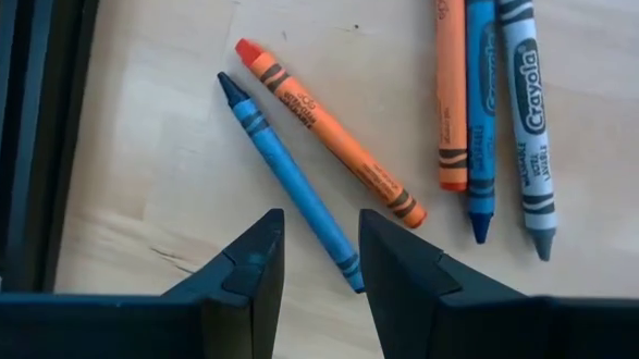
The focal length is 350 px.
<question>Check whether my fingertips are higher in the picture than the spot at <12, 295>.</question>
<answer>yes</answer>
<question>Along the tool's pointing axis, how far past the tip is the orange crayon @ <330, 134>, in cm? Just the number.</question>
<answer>1.6</answer>
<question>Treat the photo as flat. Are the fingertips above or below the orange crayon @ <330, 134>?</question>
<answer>below</answer>
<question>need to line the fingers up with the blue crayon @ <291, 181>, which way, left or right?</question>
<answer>left</answer>
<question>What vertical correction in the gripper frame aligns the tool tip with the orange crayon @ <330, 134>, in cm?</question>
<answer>2.5 up</answer>
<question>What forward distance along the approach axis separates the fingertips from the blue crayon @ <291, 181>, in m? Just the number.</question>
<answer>0.015</answer>
